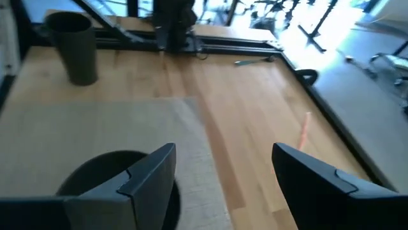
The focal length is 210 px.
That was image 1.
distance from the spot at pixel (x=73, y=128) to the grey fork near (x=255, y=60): 0.558 m
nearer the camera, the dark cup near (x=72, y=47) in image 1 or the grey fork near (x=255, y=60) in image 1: The dark cup
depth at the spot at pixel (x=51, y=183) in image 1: 0.317 m
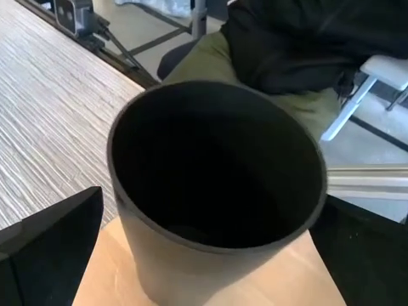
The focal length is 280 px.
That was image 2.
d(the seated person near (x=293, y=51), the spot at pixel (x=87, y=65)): 0.483 m
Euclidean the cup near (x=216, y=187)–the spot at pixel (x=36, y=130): 0.208 m
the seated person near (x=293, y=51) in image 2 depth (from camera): 0.646 m
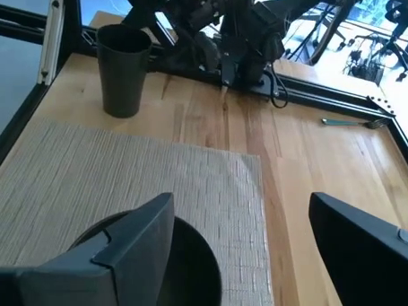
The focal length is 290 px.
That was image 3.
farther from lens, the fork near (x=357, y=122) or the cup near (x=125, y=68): The fork
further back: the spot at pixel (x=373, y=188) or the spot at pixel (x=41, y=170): The spot at pixel (x=373, y=188)
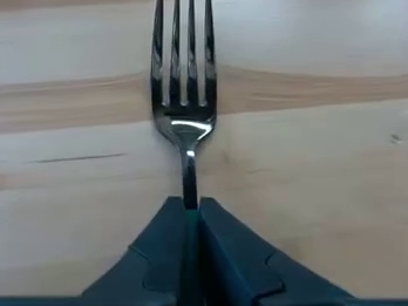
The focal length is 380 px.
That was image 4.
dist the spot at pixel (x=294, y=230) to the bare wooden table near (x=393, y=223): 0.026 m
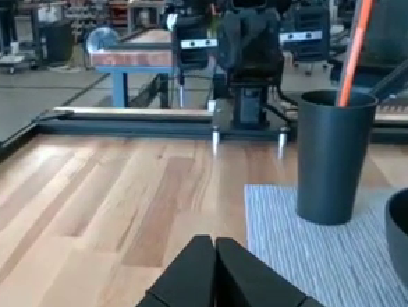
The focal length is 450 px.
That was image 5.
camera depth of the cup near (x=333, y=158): 0.455 m
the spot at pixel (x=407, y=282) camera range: 0.333 m
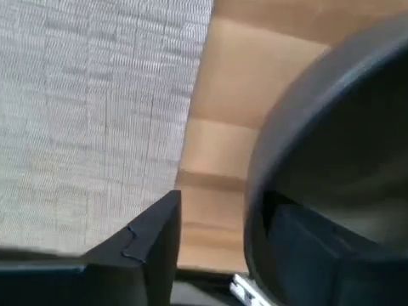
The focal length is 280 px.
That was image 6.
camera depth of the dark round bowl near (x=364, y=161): 0.143 m
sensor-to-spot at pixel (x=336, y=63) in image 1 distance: 2.898 m
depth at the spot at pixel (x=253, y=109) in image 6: 0.155 m
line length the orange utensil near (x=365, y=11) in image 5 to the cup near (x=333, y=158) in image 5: 0.144 m
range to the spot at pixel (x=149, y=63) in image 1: 0.559 m
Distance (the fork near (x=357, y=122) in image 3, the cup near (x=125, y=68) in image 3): 0.537 m
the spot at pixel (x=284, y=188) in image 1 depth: 0.093 m
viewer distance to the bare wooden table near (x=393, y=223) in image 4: 0.104 m
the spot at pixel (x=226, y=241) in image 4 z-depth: 0.080 m
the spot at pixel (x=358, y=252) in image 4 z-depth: 0.100 m
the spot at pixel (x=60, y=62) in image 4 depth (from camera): 0.115 m
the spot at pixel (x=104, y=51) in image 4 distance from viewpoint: 0.119 m
